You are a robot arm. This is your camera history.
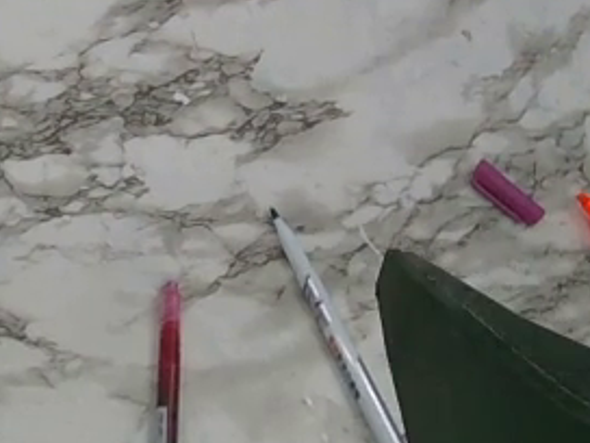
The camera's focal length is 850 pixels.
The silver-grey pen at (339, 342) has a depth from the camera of 40 centimetres.
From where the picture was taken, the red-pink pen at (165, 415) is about 36 centimetres away.
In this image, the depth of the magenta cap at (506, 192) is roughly 46 centimetres.
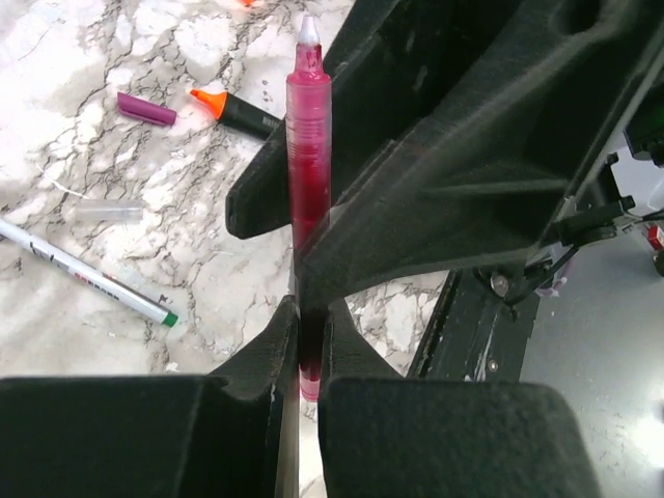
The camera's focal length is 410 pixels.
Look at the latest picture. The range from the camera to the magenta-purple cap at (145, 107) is 30 centimetres.
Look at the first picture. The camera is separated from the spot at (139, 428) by 36 centimetres.
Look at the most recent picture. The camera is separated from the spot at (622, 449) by 53 centimetres.
